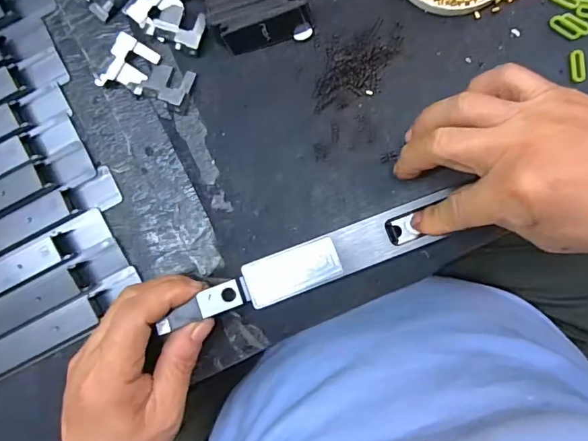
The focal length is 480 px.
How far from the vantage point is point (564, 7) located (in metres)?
0.271

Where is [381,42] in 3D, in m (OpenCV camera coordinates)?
(0.054, -0.110, 0.282)

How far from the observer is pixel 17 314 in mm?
295

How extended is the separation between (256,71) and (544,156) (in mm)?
175

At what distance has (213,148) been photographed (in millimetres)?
295

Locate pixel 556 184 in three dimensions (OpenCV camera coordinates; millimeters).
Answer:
(110, -16, 195)

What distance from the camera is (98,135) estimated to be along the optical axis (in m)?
0.303

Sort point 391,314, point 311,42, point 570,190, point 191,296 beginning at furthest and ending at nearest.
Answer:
point 391,314 → point 311,42 → point 191,296 → point 570,190

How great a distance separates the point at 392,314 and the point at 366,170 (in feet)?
0.353

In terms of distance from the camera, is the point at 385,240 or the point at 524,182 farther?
the point at 385,240

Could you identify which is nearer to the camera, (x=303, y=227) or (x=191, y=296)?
(x=191, y=296)

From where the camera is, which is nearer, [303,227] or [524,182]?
[524,182]

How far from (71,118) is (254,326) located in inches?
6.87

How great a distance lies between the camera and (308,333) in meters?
0.342

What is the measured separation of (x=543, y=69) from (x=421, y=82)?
0.242ft

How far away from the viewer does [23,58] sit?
0.299m

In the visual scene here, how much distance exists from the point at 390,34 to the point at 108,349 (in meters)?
0.235

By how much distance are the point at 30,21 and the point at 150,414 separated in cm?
25.1

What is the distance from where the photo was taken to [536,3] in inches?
10.76

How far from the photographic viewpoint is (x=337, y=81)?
0.923 ft

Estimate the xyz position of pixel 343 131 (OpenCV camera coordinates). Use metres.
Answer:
(0.031, -0.055, 0.288)

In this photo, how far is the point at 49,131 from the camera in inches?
11.80

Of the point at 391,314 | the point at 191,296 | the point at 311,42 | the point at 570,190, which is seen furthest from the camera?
the point at 391,314
